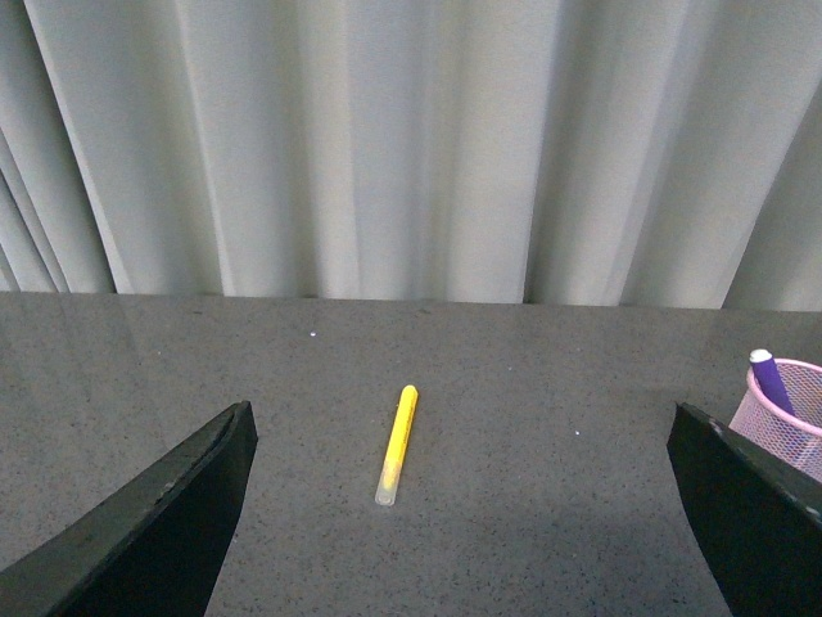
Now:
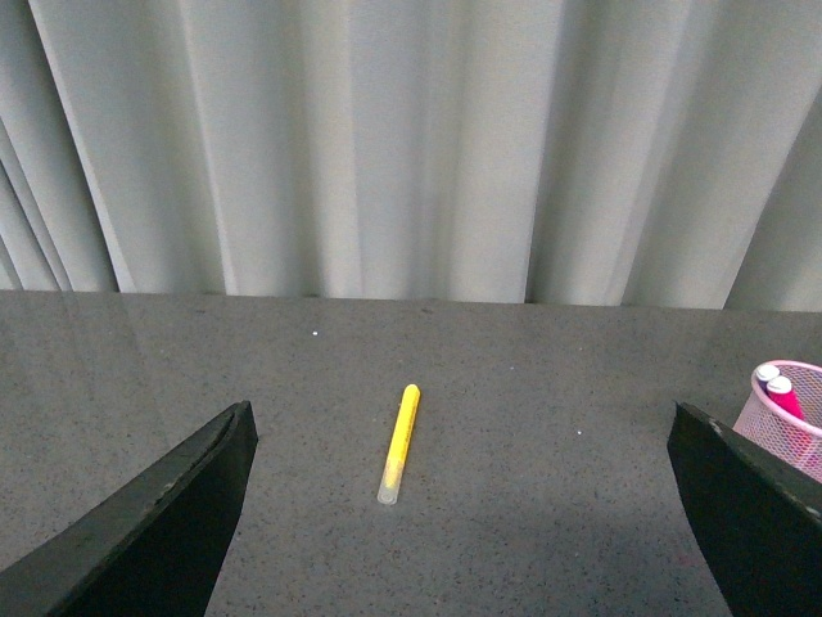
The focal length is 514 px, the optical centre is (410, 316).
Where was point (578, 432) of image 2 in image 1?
[576, 432]
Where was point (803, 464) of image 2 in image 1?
[802, 463]
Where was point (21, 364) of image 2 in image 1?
[18, 366]
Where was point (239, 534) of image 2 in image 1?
[237, 536]
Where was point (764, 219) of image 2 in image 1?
[762, 218]
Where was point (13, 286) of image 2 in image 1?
[10, 287]
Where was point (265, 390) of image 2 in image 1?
[262, 391]
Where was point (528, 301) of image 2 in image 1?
[526, 301]
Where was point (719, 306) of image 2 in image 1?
[718, 306]
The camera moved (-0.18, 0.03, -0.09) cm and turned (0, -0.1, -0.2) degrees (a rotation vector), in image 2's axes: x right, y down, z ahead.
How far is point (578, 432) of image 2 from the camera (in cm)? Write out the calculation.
Match in image 1: (576, 432)
Lens distortion: small
Without the rotation = (576, 432) rotated by (0, 0.1, 0.2) degrees = (577, 433)
Disparity in x = 577 - 578 = -1 px, too small to triangulate
Estimated depth ≈ 47.7 cm
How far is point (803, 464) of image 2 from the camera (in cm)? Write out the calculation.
Match in image 1: (802, 463)
Lens distortion: small
Without the rotation = (802, 463) rotated by (0, 0.1, 0.2) degrees = (803, 465)
Disparity in y = 465 - 464 = 1 px, too small to triangulate
Estimated depth ≈ 38.0 cm
